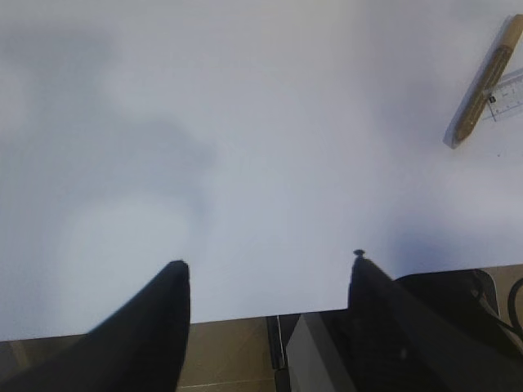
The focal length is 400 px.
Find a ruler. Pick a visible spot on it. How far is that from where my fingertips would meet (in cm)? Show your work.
Where the fingertips would meet: at (268, 288), depth ~ 12.0 cm
Ruler: at (503, 97), depth ~ 35.9 cm
Forward = object depth - fingertip depth = 35.9 - 12.0 = 23.9 cm
Right of the fingertips ~ 21.2 cm
Down from the fingertips ~ -10.7 cm
Total distance = sqrt(forward**2 + right**2 + down**2) = sqrt(23.9**2 + 21.2**2 + (-10.7)**2) = 33.7 cm
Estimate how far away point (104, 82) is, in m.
0.35
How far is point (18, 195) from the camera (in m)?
0.35
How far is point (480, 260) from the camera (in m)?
0.36
